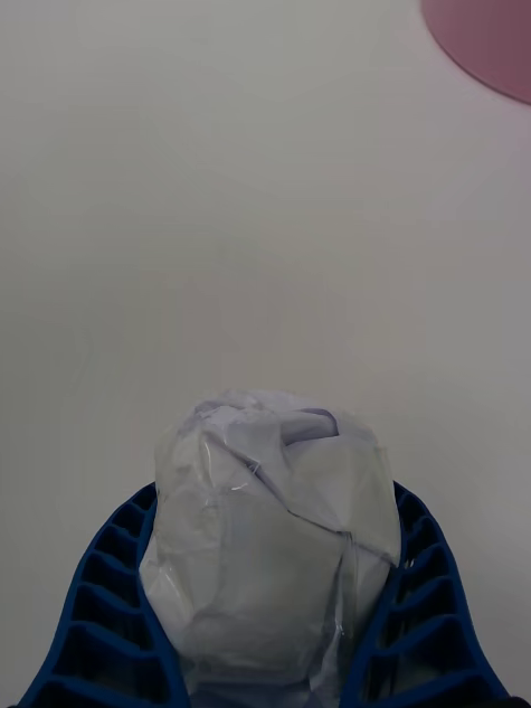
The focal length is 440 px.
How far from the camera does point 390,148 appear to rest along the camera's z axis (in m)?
0.232

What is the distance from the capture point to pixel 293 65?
0.818 ft

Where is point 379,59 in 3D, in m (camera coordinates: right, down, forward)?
(0.066, -0.170, 0.252)

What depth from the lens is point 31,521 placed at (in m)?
0.168

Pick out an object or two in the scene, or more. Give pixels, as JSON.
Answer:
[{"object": "trash", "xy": [275, 543]}]

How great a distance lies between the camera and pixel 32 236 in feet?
0.686

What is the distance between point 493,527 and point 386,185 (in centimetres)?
16.5

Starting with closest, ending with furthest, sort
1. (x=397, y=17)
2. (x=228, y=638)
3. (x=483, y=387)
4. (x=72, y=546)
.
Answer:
(x=228, y=638) → (x=72, y=546) → (x=483, y=387) → (x=397, y=17)

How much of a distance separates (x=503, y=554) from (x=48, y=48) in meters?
0.343

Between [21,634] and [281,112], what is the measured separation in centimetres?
26.5

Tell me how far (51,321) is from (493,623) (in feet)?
0.708

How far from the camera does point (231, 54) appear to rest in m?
0.251

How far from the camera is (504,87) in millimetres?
228

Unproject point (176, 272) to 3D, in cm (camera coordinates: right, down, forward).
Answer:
(-4.2, -3.8, 20.5)

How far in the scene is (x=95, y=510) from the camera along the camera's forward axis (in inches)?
6.69

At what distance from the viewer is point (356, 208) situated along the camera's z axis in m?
0.218

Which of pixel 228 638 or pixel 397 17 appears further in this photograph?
pixel 397 17

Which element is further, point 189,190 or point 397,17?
point 397,17
